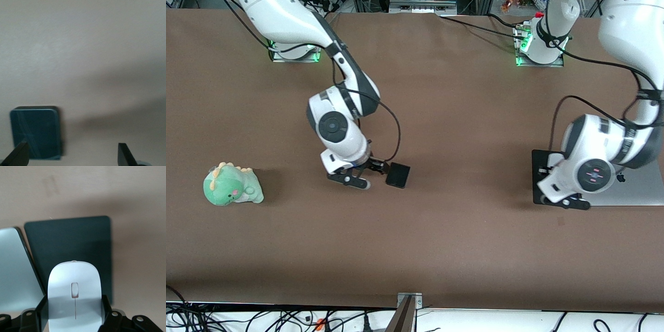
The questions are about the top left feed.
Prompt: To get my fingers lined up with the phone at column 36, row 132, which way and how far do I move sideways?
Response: Left 6.1 centimeters

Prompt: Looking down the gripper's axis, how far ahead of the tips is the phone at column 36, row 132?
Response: 6.6 centimeters

